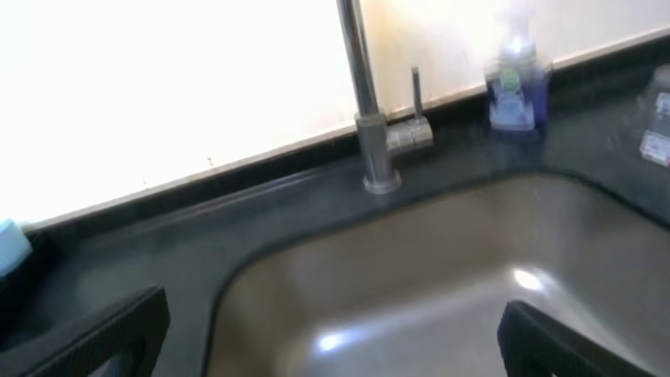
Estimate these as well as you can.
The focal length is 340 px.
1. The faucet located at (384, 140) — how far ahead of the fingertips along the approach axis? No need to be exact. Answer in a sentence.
Only counting the approach direction, the faucet located at (384, 140) is forward of the fingertip plane by 33 cm.
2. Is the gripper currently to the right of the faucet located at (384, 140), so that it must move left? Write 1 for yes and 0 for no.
0
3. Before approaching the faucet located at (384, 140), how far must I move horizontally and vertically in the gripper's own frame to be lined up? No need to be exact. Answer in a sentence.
To line the gripper up with the faucet located at (384, 140) in its own frame, it should move 6 cm right and 7 cm down.
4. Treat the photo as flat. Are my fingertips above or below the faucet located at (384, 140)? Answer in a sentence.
The fingertips appear below the faucet located at (384, 140) in the photo.
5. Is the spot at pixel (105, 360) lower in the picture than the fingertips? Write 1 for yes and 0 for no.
1.
